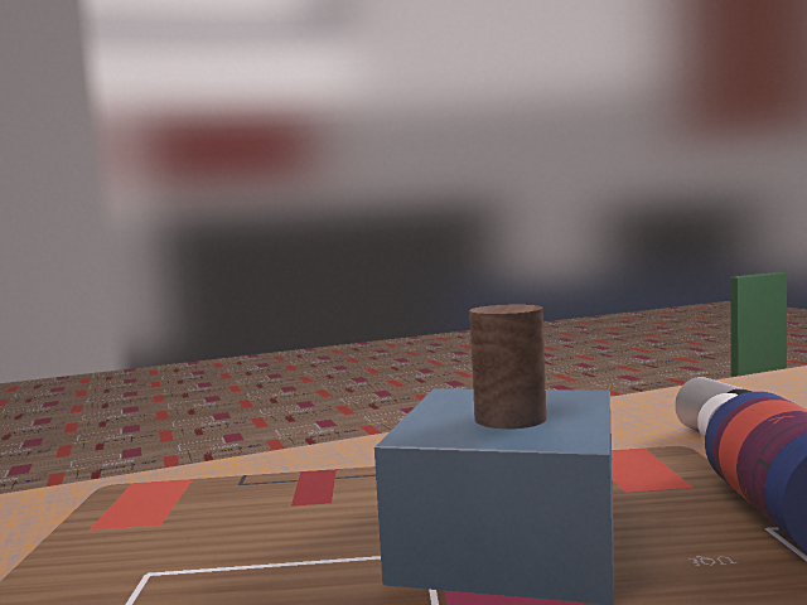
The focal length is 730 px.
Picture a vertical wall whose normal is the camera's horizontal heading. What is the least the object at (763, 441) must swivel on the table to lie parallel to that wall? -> 88 deg
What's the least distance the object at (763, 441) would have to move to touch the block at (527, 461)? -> 1.8in
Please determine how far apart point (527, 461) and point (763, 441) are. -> 4.4in
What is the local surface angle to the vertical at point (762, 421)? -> 57 deg
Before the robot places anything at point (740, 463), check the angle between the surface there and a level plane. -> 82 deg
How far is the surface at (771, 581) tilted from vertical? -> 90 deg
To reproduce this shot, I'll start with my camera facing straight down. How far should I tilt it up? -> 84 deg
